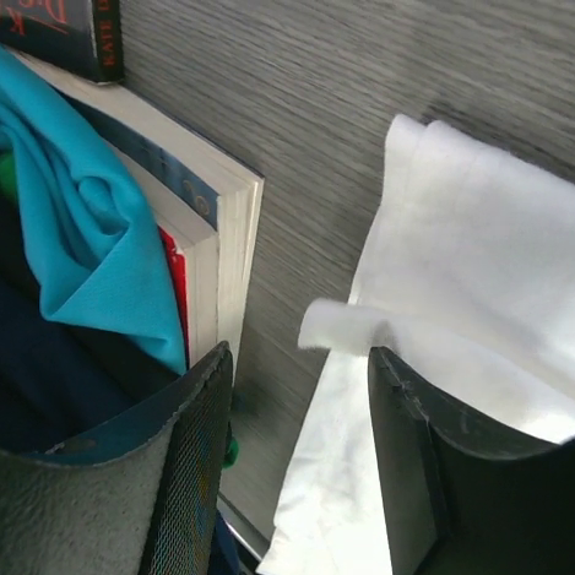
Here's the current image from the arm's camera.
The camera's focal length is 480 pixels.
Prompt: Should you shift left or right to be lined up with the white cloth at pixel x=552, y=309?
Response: Aligning the TCP with the white cloth at pixel x=552, y=309 requires a shift to the right.

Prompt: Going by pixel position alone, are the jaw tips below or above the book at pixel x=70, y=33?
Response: In the picture, the jaw tips are below the book at pixel x=70, y=33.

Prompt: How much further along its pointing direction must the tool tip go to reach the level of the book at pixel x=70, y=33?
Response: Looking down the gripper's axis, the fingertips are behind the book at pixel x=70, y=33 by 137 mm.

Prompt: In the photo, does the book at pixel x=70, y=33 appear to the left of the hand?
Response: yes

